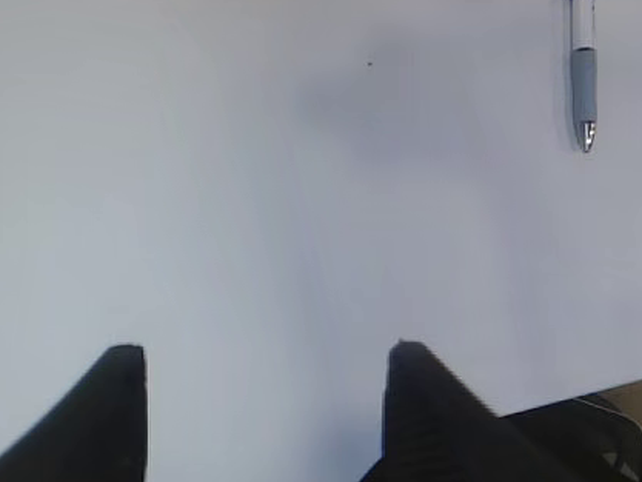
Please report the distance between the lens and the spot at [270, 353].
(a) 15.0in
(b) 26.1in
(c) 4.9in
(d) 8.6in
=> (a)
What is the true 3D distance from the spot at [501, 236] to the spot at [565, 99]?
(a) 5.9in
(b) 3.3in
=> (b)
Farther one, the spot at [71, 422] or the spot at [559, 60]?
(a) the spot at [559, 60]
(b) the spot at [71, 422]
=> (a)
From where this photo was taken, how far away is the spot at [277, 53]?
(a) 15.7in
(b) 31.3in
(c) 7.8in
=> (a)
